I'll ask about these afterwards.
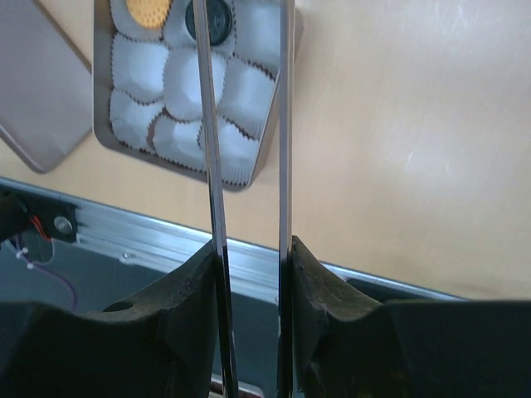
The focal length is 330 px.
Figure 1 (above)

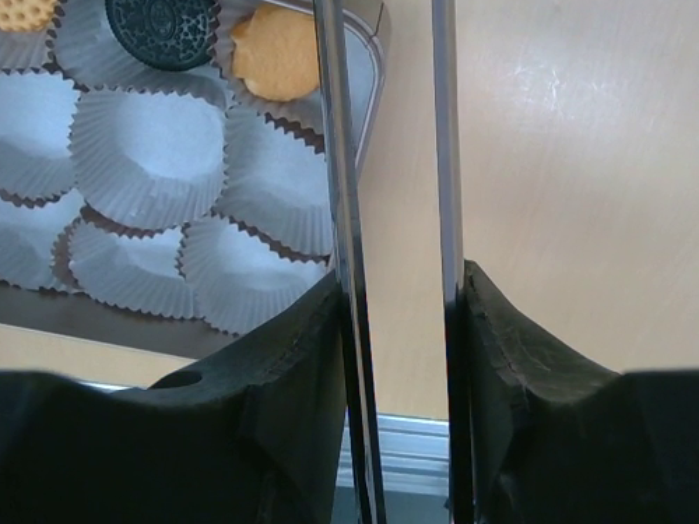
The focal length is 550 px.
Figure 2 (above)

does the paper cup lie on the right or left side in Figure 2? left
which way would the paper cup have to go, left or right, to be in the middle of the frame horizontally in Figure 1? right
